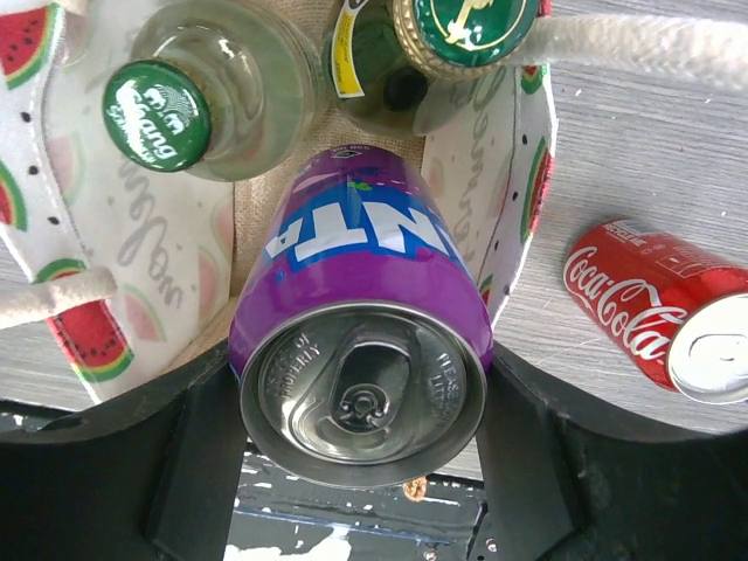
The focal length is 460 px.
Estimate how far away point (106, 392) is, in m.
0.169
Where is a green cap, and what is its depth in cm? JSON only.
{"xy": [157, 116], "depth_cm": 11.2}
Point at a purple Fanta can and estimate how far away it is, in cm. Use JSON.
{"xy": [359, 338], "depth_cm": 9.1}
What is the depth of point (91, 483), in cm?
6.3
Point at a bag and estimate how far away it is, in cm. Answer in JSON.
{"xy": [136, 257], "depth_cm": 21.0}
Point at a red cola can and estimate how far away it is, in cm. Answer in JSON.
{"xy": [663, 297], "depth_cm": 20.3}
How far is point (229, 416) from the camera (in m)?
0.122
